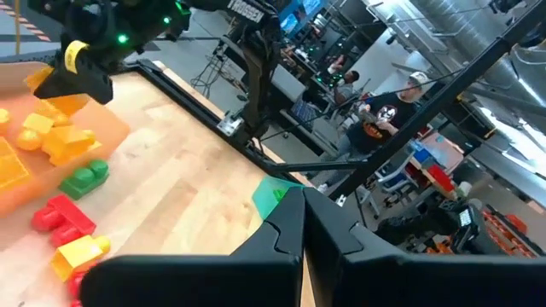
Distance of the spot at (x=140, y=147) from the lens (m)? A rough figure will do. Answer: It's 0.56 m away.
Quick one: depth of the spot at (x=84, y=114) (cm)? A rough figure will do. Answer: I'd estimate 47 cm.
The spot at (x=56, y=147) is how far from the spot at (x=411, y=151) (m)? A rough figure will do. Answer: Approximately 3.96 m.
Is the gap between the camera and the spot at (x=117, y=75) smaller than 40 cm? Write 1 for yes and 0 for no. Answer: 0
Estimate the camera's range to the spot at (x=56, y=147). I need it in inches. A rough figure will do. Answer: Approximately 16 in.
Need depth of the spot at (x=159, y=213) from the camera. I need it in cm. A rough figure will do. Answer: Estimated at 47 cm.
